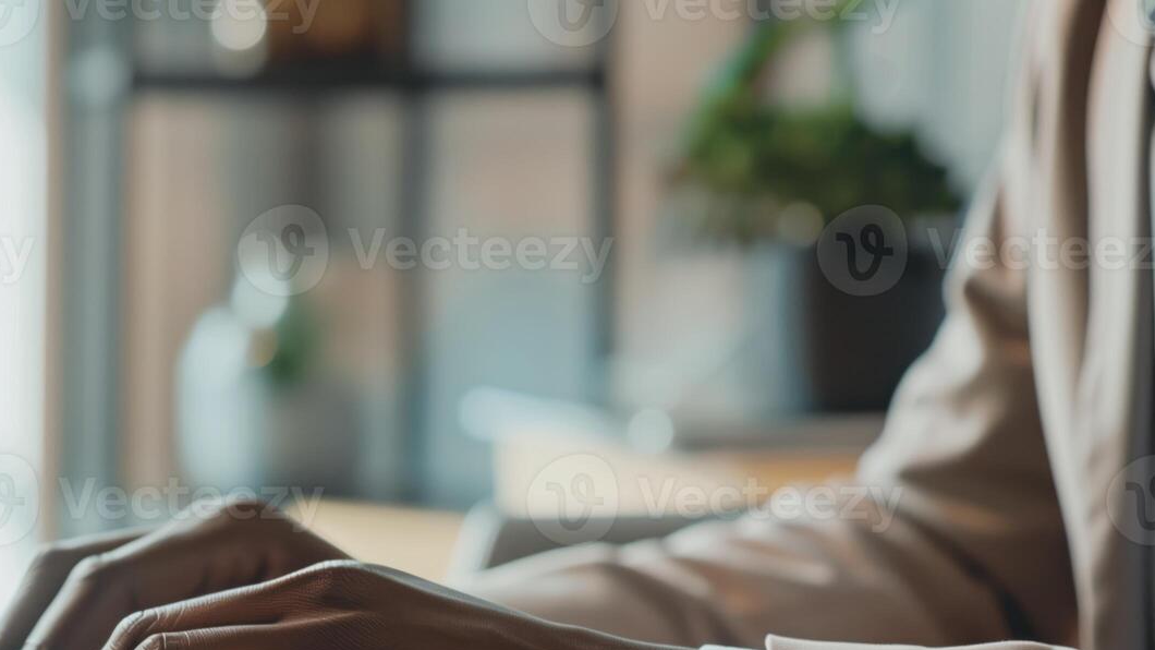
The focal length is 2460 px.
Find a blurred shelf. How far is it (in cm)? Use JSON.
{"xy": [371, 81], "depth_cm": 323.3}
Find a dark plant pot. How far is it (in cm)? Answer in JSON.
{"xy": [856, 332], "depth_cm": 206.8}
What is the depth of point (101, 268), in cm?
330.8
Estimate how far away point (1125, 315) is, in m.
1.019
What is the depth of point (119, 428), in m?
3.318
